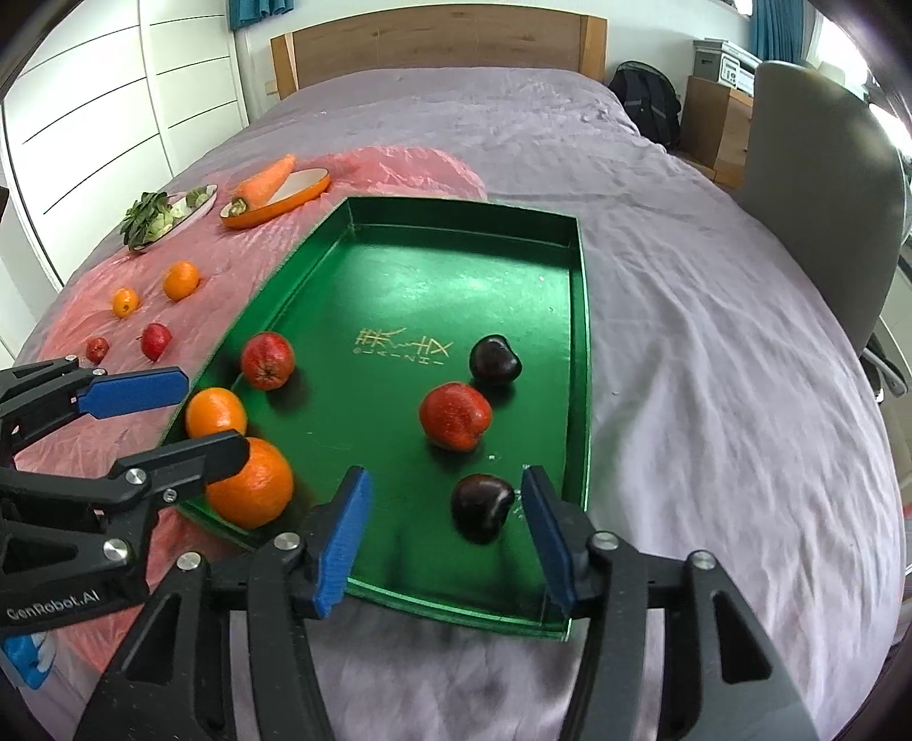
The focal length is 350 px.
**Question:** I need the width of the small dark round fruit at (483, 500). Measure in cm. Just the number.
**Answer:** 2.5

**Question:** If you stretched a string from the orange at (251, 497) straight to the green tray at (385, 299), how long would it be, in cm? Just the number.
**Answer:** 16.7

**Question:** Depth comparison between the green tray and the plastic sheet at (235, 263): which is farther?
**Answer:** plastic sheet

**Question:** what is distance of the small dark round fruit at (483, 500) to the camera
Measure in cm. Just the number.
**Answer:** 14.2

